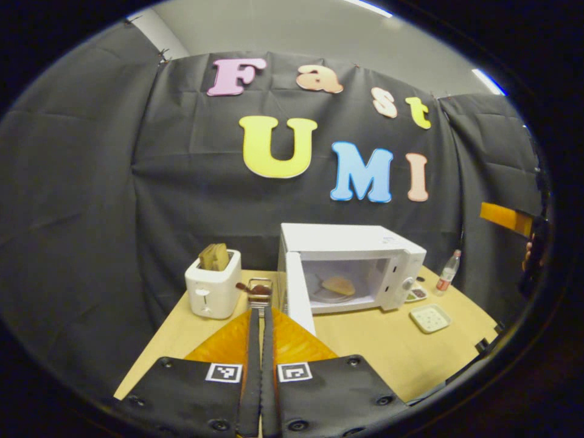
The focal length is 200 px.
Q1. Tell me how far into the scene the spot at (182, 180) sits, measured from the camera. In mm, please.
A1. roughly 728 mm

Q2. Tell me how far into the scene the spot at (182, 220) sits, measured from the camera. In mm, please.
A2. roughly 761 mm

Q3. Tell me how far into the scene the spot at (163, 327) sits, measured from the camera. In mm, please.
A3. roughly 382 mm

